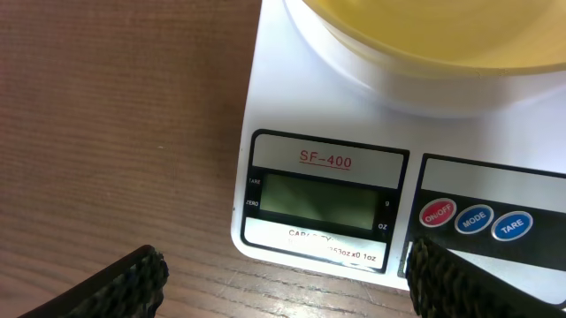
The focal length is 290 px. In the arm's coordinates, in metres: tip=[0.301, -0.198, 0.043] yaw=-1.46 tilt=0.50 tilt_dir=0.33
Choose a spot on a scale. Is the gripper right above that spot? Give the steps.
Scale: pixel (336, 116)
Where the gripper would land: (292, 235)
Offset right in the image ≈ 0.019 m
Offset up in the image ≈ 0.053 m
Image right, in the arm's axes = (cos(yaw), sin(yaw)) = (cos(-1.46), sin(-1.46)) = (0.111, -0.994)
Image up, in the arm's axes = (-sin(yaw), cos(yaw)) = (0.994, 0.111)
Move = offset right * image right + offset up * image up = 0.019 * (0.111, -0.994) + 0.053 * (0.994, 0.111) = (0.055, -0.013) m
Goal = tip + move = (0.301, -0.198) + (0.055, -0.013) = (0.356, -0.211) m
Length of the move = sqrt(0.055^2 + (-0.013)^2) = 0.057 m
Lined up (within 0.02 m)? 0.057 >= 0.02, so no
